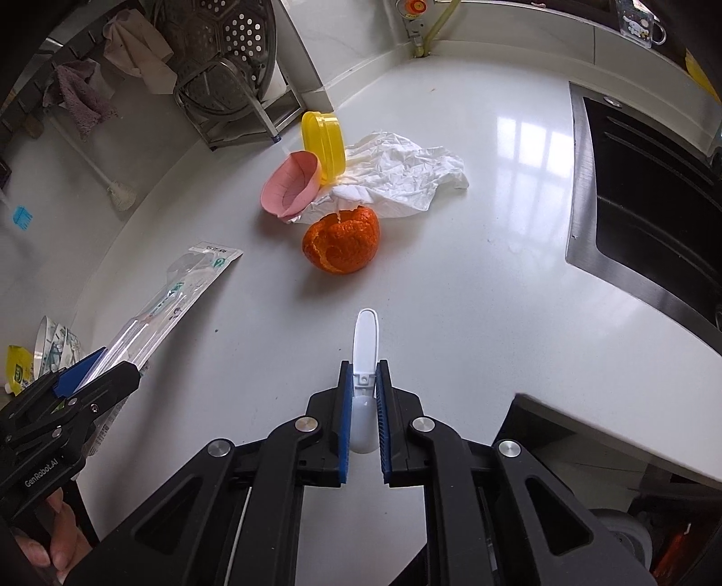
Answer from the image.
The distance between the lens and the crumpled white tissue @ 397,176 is 22.0 cm.
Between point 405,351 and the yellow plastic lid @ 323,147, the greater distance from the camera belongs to the yellow plastic lid @ 323,147.
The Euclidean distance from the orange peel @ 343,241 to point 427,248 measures 6.0 cm.
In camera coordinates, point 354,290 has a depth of 18.7 cm.
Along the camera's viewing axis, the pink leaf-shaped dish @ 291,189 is 26.1 cm out.
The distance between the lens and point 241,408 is 17.2 cm.
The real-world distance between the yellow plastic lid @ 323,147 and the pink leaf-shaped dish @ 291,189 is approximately 7.4 cm.
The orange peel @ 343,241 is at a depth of 16.4 cm.
